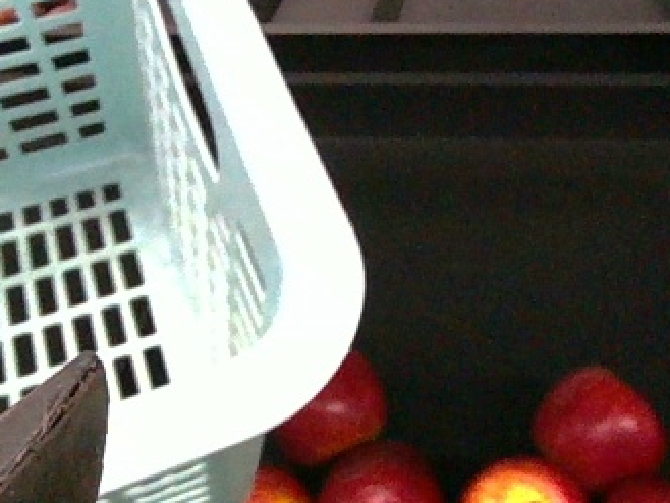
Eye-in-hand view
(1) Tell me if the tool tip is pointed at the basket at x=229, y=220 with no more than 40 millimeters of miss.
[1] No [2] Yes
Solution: [1]
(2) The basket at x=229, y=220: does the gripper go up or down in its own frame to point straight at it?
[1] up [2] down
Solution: [2]
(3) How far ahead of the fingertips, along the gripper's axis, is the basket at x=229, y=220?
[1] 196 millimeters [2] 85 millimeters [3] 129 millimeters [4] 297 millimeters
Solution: [3]
